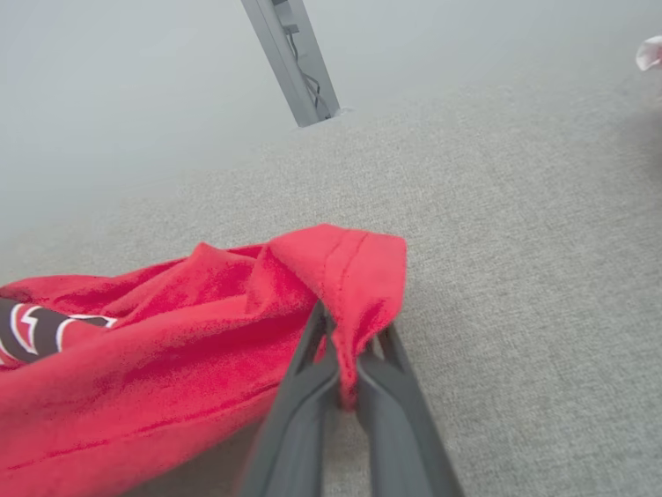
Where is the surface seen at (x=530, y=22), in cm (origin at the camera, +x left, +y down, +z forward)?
(-27.6, -31.3, 59.8)

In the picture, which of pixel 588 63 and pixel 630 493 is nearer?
pixel 630 493

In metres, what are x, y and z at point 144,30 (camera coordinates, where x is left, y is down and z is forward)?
(0.249, -0.292, 0.595)

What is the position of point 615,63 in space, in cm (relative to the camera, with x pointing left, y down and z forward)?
(-18.5, -12.0, 27.7)

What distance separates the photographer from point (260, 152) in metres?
0.366

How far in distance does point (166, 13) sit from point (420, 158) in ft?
1.602

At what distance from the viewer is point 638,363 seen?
0.453 ft

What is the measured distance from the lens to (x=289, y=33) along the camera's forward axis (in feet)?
2.015

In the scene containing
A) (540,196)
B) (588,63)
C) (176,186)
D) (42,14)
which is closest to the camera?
(540,196)

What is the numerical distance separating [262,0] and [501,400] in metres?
0.597

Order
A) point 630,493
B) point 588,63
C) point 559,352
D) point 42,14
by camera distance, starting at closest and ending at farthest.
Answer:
point 630,493 < point 559,352 < point 588,63 < point 42,14

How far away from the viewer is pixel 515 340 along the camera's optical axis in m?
0.157

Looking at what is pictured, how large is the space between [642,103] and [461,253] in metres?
0.147

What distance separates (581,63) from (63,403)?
1.130 ft

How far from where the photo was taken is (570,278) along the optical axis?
0.169 metres

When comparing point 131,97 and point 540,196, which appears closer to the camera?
point 540,196

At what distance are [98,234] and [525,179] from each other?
1.008ft

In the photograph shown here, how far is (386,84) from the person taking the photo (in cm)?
65.1

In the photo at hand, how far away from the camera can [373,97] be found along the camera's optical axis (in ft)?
2.181

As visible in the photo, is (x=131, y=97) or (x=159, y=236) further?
(x=131, y=97)

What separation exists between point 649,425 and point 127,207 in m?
0.368

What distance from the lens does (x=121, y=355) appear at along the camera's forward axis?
12.5cm

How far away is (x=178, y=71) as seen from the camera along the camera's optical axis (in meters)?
0.629
